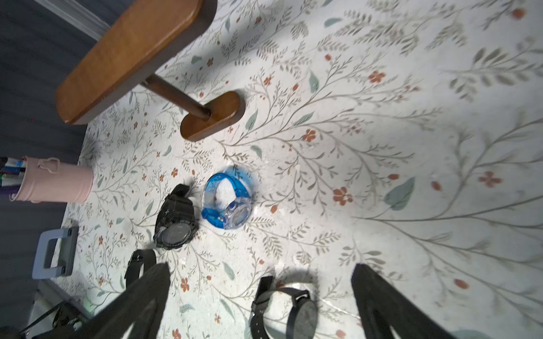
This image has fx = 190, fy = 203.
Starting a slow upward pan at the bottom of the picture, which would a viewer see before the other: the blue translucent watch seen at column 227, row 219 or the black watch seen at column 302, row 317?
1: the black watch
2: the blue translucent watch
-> 1
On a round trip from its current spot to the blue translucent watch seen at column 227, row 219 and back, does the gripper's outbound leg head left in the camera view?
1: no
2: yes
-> 2
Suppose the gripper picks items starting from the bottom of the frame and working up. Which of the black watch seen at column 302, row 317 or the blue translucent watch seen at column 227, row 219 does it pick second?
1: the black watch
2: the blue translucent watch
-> 2
